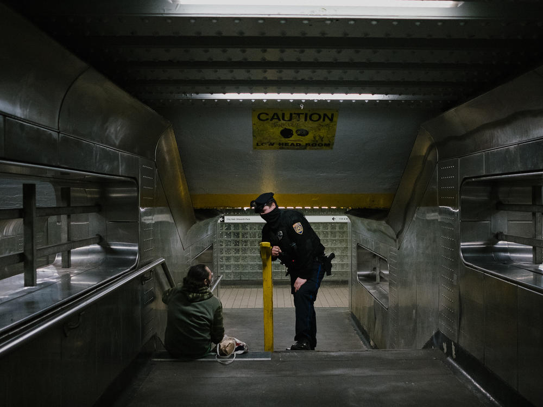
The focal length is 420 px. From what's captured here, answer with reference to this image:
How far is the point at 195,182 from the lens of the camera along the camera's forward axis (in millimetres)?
5008

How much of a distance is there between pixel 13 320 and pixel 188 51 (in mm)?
1797

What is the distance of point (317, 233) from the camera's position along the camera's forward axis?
9977mm

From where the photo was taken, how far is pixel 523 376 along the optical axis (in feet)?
7.80

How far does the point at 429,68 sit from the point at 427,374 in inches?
85.7

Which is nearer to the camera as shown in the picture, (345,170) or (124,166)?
(124,166)

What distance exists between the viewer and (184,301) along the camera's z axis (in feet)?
10.6

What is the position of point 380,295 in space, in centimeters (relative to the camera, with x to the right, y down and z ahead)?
(154, 130, 595)

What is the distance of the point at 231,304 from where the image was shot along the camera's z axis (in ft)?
26.3

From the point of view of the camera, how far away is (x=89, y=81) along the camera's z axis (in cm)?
238

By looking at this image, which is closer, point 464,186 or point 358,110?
point 464,186

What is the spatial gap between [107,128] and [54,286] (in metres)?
1.07

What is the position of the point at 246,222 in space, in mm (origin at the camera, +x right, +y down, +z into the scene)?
(-584, 446, 9758)

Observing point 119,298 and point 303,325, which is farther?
point 303,325

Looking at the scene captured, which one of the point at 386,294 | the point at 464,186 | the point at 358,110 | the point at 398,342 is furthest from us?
the point at 386,294

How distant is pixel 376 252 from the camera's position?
5949mm

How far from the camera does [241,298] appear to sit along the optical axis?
28.2 ft

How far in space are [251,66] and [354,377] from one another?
7.51 ft

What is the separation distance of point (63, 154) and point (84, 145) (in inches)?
10.7

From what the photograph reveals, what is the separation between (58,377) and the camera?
6.52 feet

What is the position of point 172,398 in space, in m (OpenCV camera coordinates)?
(-0.63, 1.24, 2.68)

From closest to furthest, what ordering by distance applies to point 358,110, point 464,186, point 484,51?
point 484,51 → point 464,186 → point 358,110

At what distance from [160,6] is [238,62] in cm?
87
